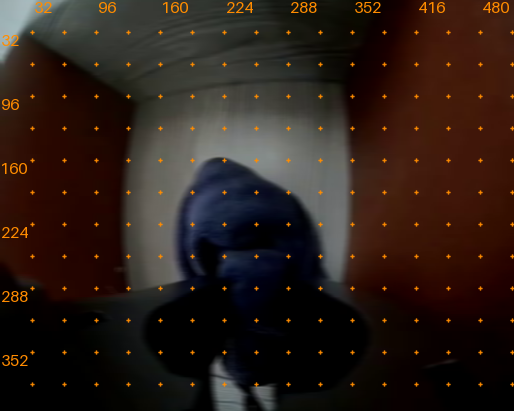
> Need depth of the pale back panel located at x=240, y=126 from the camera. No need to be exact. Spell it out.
one hundred fourteen millimetres
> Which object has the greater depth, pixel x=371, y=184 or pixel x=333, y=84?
pixel x=333, y=84
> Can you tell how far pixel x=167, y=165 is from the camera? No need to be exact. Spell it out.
one hundred twenty-four millimetres
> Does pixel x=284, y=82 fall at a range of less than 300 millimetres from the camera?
yes
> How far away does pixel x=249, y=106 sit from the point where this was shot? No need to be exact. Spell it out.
one hundred twelve millimetres
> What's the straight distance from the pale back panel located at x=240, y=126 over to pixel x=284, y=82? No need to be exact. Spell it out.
fifty-two millimetres
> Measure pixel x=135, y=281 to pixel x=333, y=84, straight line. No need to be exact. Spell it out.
two hundred sixty-one millimetres
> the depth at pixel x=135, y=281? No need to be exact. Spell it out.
one hundred thirty-four millimetres
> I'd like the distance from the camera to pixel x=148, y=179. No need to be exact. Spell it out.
one hundred twenty-seven millimetres
